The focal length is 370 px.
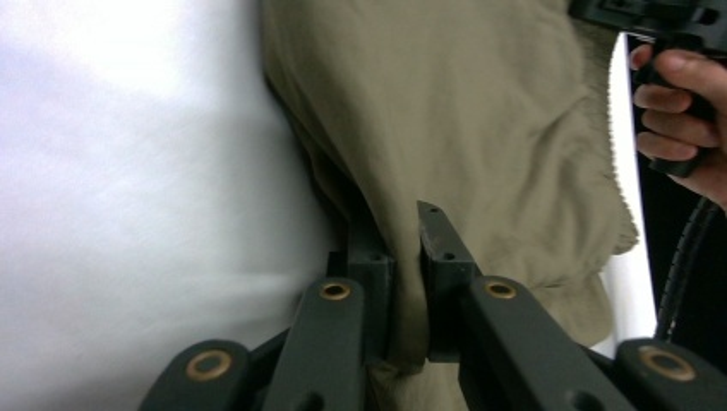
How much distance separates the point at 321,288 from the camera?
0.240 feet

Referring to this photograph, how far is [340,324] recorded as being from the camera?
6.3 centimetres

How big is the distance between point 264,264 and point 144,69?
5.5cm

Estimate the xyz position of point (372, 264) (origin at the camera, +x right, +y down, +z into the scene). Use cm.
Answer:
(0.2, 1.2, 7.9)

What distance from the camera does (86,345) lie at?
0.240ft

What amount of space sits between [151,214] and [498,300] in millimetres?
76

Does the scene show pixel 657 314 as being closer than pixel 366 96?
No

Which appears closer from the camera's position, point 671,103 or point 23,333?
point 23,333

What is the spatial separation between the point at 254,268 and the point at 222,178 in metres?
0.025

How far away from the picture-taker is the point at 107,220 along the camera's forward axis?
7.7 cm

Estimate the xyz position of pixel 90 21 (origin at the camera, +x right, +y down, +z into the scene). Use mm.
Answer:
(-58, -39, 78)

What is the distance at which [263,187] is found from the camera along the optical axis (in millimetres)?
104

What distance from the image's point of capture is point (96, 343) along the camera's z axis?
2.92 inches

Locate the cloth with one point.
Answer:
(479, 129)

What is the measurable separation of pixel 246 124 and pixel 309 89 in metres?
0.029

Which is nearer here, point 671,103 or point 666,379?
point 666,379

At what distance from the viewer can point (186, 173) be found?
0.089 metres

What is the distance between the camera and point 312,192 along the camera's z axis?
0.308ft
